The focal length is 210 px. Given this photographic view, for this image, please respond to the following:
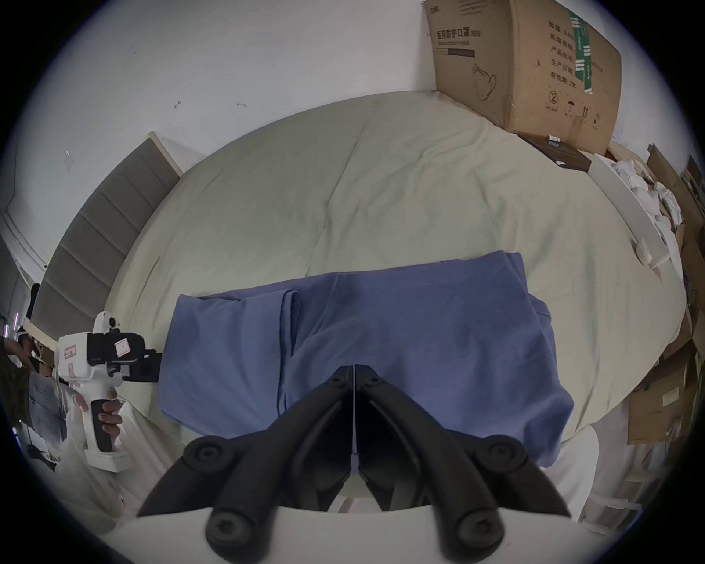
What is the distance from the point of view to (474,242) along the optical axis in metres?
0.207

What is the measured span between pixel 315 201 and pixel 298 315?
191 mm

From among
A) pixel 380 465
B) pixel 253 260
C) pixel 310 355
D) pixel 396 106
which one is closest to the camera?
pixel 380 465

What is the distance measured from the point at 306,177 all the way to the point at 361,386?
37.0cm

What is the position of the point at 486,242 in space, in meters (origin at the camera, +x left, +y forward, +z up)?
(-0.152, 0.203, 0.045)

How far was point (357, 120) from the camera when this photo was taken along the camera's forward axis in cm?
48.2

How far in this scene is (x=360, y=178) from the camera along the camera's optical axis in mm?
308

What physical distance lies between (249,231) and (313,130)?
0.422 metres

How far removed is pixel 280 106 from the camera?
724mm

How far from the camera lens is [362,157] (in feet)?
1.133

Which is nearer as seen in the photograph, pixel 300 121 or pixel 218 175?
pixel 218 175

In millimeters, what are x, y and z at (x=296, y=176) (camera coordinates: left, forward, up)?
(109, 362, 204)

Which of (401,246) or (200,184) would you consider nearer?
(401,246)

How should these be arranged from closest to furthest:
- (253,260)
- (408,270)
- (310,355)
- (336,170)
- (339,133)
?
(310,355), (408,270), (253,260), (336,170), (339,133)

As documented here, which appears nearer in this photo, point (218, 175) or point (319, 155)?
point (319, 155)

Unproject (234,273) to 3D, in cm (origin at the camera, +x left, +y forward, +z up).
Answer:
(16.7, 26.7, 1.3)

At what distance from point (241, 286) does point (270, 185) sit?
235 millimetres

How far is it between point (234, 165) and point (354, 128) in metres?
0.397

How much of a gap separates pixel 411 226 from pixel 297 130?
590 millimetres

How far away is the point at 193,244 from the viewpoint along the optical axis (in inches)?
13.58

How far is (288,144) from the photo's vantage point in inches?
19.14

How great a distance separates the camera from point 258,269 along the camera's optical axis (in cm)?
25.8

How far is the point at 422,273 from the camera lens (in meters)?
0.187
